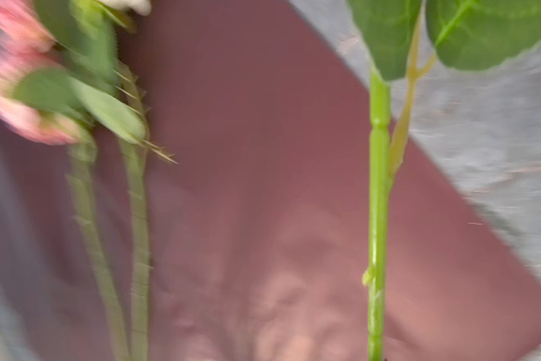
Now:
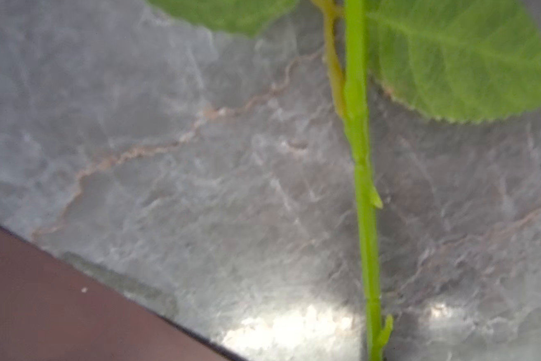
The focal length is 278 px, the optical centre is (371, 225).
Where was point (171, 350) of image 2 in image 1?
[501, 267]
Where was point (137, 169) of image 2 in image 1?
[539, 175]
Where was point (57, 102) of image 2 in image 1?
[519, 142]
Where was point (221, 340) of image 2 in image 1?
[535, 267]
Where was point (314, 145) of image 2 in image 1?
out of view
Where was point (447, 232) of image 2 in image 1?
out of view
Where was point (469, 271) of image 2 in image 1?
out of view
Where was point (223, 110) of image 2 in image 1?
out of view
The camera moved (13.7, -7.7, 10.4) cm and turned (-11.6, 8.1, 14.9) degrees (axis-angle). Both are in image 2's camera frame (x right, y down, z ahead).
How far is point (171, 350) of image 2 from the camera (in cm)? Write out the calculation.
Same point in image 1: (501, 267)
Lens distortion: small, but non-square pixels can throw off triangulation
Depth by eye ≈ 10.3 cm
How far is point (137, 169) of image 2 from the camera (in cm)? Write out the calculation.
Same point in image 1: (539, 175)
Lens distortion: small
Without the rotation = (539, 175) rotated by (11.6, -8.1, -14.9) degrees = (474, 82)
Disparity in x = 474 − 137 = 337 px
Pixels from centre = 474 − 371 = 103 px
Depth = (focal length × move right − pixels from centre × move ahead) / disparity = (278 × 13.7 − 103 × 10.4) / 337 = (3808.6 − 1071.2) / 337 = 2737.4 / 337 = 8.1 cm
